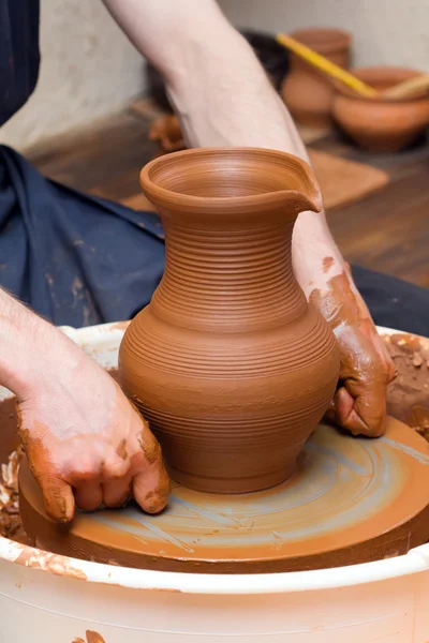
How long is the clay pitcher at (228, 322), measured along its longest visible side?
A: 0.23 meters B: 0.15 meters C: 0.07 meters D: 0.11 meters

A

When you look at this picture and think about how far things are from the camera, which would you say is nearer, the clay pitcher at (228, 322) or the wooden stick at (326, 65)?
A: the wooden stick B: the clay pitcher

B

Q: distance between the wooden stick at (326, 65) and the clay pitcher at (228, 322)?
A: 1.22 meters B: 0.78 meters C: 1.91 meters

A

